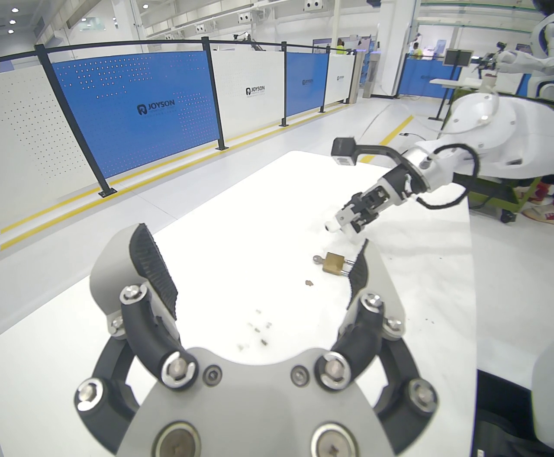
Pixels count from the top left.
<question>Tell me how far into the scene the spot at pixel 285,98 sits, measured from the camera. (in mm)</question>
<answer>3393 millimetres</answer>
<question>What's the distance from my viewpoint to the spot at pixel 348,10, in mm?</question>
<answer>4430 millimetres</answer>
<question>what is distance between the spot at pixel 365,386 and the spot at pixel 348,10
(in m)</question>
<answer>7.047 metres</answer>
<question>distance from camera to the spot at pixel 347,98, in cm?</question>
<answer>486.5 centimetres</answer>
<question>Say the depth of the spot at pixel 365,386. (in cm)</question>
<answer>23.3 centimetres</answer>
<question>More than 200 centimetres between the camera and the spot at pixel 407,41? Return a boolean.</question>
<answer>true</answer>
